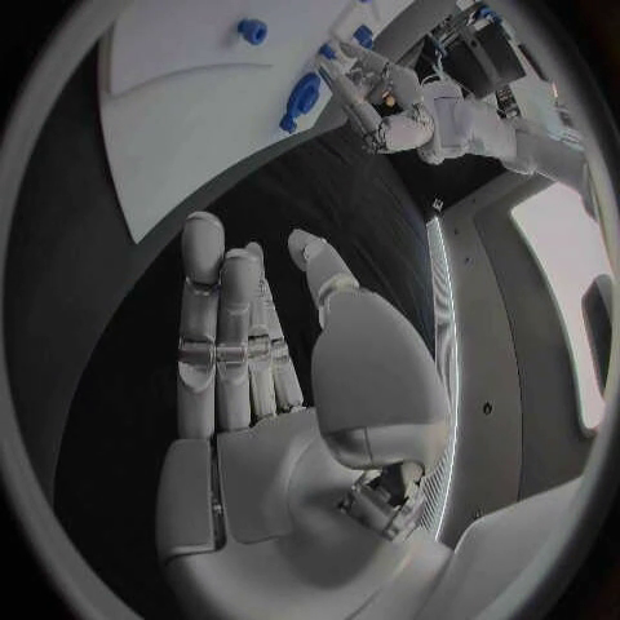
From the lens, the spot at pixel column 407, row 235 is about 1828 mm away.
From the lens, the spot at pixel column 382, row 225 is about 1455 mm away.
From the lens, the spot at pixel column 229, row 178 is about 237 mm away.
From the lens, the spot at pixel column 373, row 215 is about 1387 mm away.
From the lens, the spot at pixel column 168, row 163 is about 99 mm away.
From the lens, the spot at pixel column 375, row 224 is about 1360 mm away.
